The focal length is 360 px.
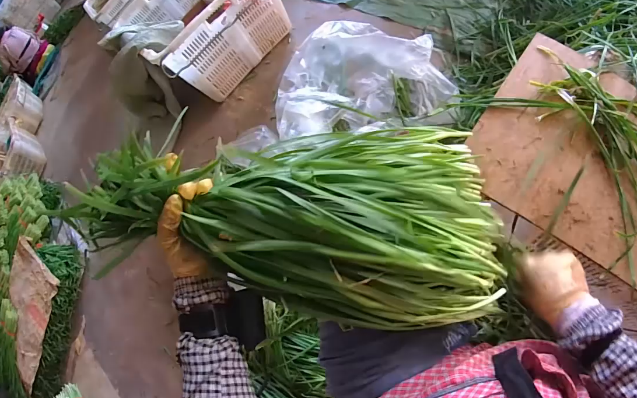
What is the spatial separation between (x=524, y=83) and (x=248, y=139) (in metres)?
0.795

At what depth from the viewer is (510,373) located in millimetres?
293

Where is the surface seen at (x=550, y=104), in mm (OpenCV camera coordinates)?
(353, -170, 473)

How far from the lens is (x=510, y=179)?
0.462 metres

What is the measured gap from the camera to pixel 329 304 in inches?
14.21

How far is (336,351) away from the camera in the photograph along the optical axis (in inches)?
16.94

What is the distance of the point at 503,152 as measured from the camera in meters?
0.476

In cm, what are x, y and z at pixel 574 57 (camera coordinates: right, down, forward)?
(41.7, -27.5, 47.7)

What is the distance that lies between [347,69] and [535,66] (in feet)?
2.321

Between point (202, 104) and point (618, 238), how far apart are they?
1.344 m

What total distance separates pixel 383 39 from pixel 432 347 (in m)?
0.852

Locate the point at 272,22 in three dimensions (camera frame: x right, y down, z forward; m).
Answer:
(-0.204, -0.635, 1.186)

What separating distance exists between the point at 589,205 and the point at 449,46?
2.588 ft

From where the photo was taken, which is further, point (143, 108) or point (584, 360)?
point (143, 108)

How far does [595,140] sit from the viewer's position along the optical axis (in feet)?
1.387

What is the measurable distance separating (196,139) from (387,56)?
0.734 metres

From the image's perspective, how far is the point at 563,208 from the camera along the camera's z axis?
0.422 m

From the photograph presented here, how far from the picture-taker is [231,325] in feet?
1.301

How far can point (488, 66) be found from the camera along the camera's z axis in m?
0.945
